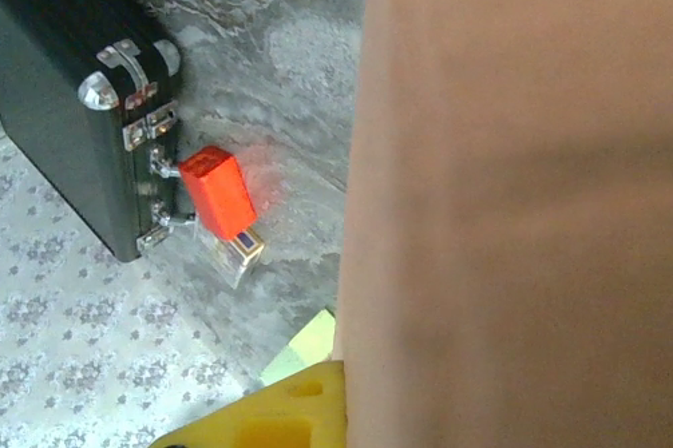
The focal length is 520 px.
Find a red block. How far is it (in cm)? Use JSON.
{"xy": [212, 174], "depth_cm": 35.1}
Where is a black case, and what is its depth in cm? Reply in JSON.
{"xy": [78, 68], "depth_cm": 28.7}
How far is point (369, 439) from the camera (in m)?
0.064
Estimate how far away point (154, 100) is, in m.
0.323
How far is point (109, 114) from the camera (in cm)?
30.2
